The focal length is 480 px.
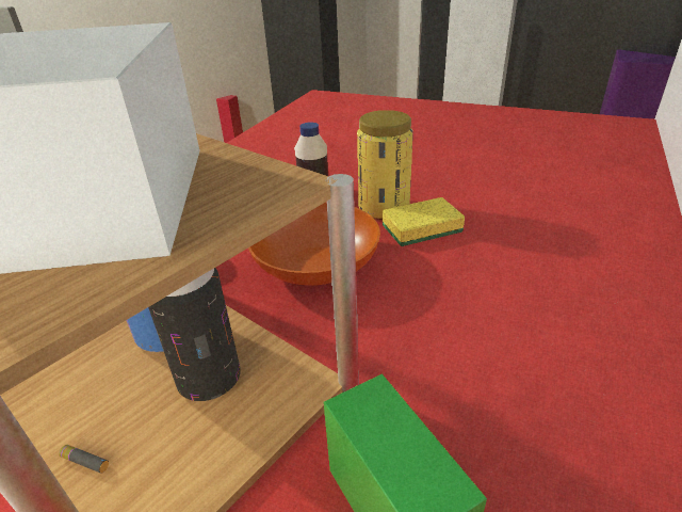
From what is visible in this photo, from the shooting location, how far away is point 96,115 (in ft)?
0.73

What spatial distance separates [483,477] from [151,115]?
1.185 ft

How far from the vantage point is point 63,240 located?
0.26 meters

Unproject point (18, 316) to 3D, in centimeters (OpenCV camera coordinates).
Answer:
(-15.7, 2.9, 23.4)

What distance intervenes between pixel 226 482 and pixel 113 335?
237 millimetres

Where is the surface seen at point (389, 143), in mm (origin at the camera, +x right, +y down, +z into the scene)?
(67, -155, 659)

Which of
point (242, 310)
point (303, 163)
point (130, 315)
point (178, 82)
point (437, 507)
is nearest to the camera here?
point (130, 315)

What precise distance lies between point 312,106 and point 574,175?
657 millimetres

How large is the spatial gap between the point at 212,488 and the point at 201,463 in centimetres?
2.5

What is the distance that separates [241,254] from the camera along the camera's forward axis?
0.67 metres

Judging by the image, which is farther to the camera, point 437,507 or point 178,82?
point 178,82

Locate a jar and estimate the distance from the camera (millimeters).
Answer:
(197, 338), 402 millimeters

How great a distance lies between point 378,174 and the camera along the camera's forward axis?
687 millimetres

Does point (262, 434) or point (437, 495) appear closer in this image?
point (437, 495)

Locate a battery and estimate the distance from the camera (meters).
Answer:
(83,459), 0.395 meters

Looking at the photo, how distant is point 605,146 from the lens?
929mm

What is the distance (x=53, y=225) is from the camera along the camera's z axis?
0.25m

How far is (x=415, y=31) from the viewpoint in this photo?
8.558ft

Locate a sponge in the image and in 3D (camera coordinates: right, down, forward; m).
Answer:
(422,221), at (0.115, -0.049, 0.674)

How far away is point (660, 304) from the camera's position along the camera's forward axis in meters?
0.55
